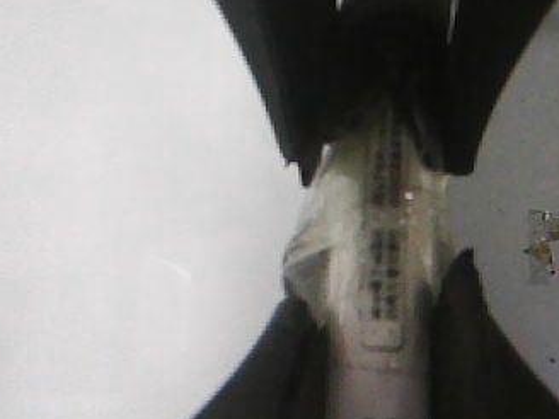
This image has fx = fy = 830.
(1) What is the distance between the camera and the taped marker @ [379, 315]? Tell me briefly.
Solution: About 11.5cm.
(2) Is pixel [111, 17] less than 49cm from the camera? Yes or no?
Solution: Yes.
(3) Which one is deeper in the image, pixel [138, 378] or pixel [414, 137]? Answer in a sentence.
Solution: I'd go with pixel [138, 378].
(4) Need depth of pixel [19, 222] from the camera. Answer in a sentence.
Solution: It's 33.2cm away.
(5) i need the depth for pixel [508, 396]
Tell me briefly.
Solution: 9.2cm, roughly.
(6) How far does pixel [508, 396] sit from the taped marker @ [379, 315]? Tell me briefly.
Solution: Close to 2.6cm.
